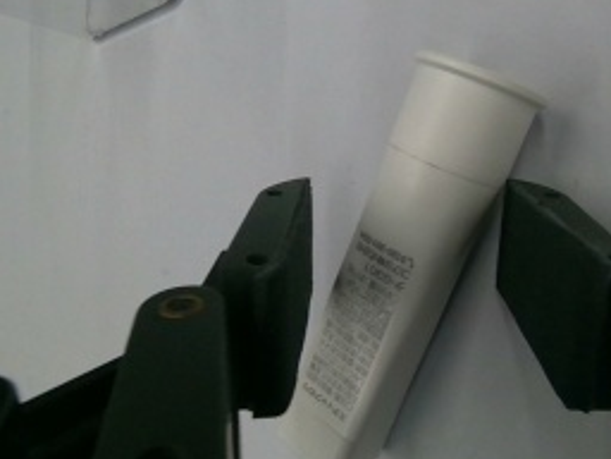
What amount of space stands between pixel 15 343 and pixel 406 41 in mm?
220

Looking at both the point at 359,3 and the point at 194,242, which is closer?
the point at 359,3

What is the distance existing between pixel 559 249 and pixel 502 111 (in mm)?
28

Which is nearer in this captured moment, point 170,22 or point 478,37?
point 478,37

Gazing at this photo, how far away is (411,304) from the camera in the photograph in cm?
10.2

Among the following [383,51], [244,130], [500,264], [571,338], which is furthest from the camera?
[244,130]

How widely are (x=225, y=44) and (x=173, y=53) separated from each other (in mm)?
26

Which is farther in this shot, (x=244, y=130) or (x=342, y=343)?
(x=244, y=130)

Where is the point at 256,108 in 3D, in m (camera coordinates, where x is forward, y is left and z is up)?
(0.154, 0.014, 0.035)

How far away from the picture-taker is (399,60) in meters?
0.124

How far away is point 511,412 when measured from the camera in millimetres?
105

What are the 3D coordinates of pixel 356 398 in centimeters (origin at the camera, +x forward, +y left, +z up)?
(10.8, -1.1, -3.5)

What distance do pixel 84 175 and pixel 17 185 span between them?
5.6 centimetres

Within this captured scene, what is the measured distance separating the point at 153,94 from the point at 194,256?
0.060 meters

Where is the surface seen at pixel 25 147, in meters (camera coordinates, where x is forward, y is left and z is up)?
(0.246, 0.123, 0.037)

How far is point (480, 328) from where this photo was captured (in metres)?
0.110

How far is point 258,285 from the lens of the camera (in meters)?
0.073

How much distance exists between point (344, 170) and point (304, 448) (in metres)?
0.066

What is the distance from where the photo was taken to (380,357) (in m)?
0.105

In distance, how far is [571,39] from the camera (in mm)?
98

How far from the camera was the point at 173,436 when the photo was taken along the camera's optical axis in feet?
0.174

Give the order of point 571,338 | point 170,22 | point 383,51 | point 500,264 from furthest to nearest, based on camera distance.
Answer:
point 170,22 → point 383,51 → point 500,264 → point 571,338

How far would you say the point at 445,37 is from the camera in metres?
0.116
